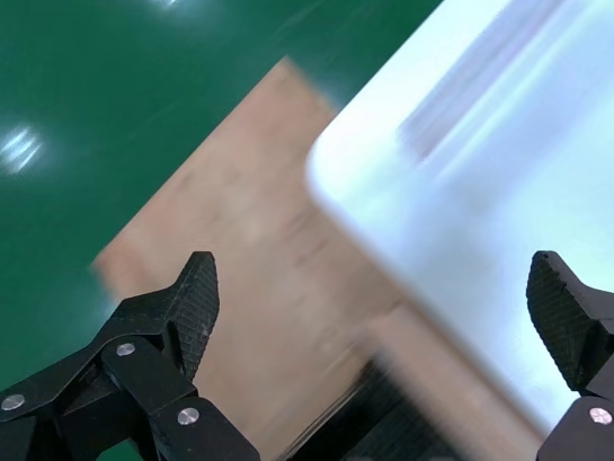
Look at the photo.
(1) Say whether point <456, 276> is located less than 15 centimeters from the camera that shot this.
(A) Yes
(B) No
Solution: B
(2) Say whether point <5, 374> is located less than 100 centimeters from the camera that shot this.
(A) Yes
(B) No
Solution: A
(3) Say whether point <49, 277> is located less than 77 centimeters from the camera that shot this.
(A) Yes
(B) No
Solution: A
